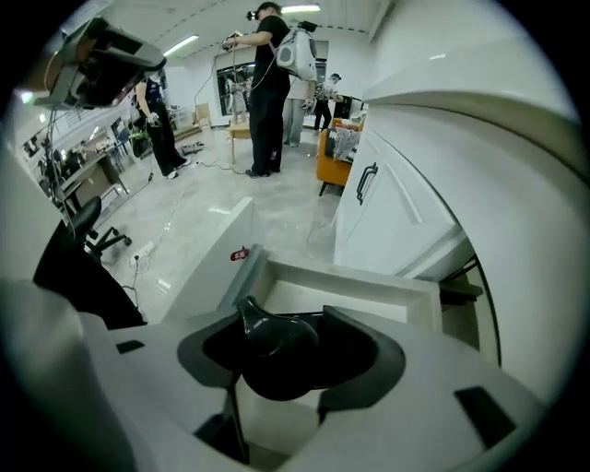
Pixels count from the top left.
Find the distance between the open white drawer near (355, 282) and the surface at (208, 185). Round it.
About 160 centimetres.
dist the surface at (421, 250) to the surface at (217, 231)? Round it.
About 22 centimetres.
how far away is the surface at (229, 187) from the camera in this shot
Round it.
About 126 centimetres.
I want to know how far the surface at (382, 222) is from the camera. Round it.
About 24 centimetres.
